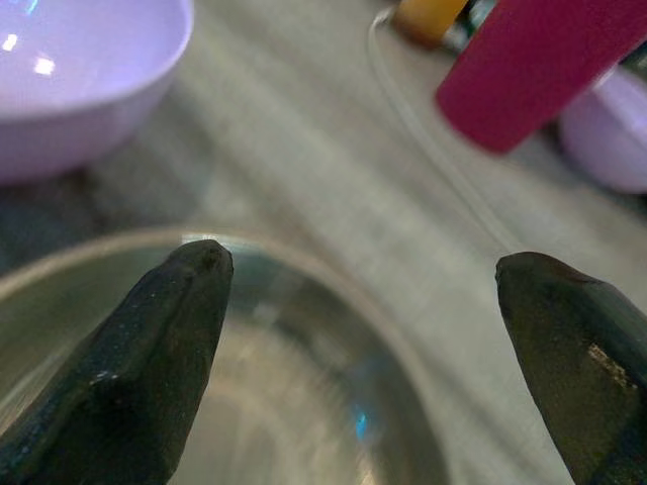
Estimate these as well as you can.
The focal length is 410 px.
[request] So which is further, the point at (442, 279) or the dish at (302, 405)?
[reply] the point at (442, 279)
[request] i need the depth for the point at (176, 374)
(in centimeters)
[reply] 6.7 cm
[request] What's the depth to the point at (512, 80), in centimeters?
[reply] 28.4 cm
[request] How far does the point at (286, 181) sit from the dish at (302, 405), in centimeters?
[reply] 11.2 cm
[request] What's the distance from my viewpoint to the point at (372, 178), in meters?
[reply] 0.245 m
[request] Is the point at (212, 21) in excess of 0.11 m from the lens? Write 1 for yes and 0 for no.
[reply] 1
